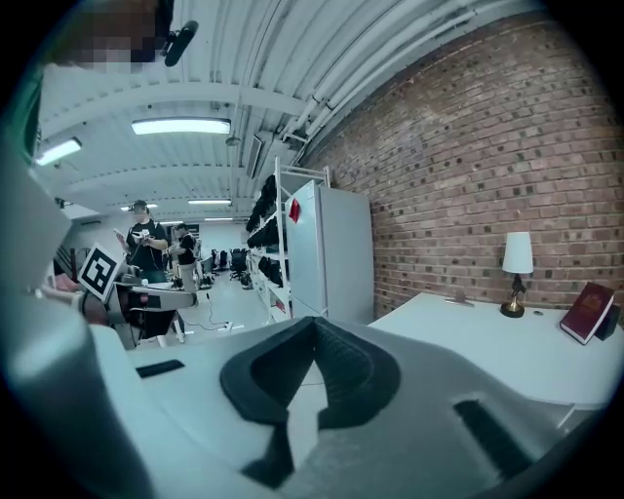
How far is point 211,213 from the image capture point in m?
3.85

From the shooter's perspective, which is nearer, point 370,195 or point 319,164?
point 370,195

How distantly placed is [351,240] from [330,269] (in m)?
0.27

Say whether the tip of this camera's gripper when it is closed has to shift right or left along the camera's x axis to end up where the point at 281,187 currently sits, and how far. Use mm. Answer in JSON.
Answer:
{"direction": "left", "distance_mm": 300}

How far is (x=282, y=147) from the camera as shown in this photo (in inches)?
75.41

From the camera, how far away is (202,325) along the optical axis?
6.223ft

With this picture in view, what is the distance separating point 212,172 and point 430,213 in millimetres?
3762

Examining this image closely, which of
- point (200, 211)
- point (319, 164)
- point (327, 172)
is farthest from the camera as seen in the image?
point (200, 211)

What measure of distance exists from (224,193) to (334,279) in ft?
14.03

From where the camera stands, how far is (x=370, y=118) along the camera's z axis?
1078mm

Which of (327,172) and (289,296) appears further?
(327,172)

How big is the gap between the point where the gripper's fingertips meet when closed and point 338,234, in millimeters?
890

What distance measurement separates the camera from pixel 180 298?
2389mm

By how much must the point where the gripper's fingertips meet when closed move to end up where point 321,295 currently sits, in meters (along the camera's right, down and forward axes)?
(0.055, 0.262, 0.785)

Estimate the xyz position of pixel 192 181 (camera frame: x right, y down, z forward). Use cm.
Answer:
(-304.0, -160.8, 290.8)

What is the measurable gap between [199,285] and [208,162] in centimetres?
324.6

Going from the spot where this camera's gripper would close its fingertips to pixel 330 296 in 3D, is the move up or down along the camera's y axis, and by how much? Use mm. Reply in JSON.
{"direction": "down", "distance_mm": 280}

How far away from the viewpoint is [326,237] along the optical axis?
36.09 inches

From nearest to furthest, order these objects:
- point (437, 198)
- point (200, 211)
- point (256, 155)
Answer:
point (437, 198) < point (256, 155) < point (200, 211)

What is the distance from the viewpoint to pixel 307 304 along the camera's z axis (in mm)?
1040

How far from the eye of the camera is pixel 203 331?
172.3 cm

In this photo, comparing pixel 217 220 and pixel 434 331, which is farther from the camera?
pixel 217 220

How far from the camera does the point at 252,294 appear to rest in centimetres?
337.0

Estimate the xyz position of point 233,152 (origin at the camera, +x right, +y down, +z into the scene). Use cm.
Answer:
(-146.9, -171.2, 224.0)

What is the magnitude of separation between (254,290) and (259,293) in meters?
1.11

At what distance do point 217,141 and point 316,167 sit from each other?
1749 mm

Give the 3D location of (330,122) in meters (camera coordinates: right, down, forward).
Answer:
(0.214, -1.607, 1.578)
